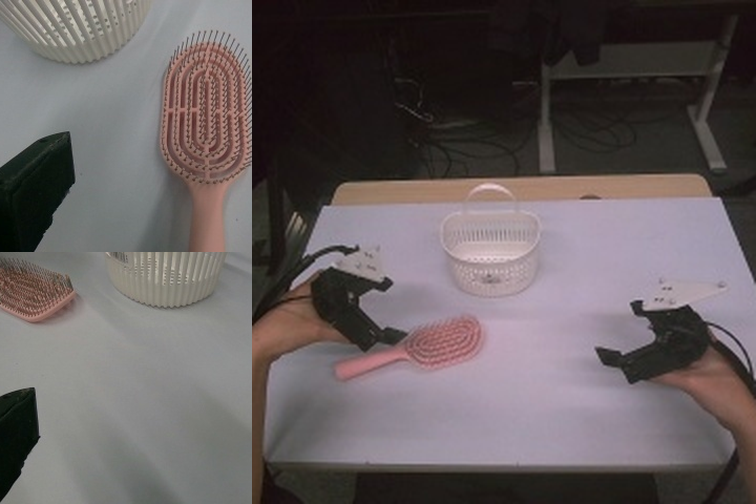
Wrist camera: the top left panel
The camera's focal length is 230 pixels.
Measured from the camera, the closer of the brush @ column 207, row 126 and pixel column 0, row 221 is pixel column 0, row 221.
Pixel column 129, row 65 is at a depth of 8.6 in.
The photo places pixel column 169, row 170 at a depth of 7.1 in.
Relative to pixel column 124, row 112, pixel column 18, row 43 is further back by 1.8 in.
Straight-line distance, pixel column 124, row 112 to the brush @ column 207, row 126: 2.9 in.
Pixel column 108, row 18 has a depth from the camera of 7.0 in.
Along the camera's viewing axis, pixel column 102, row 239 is 6.9 in out.
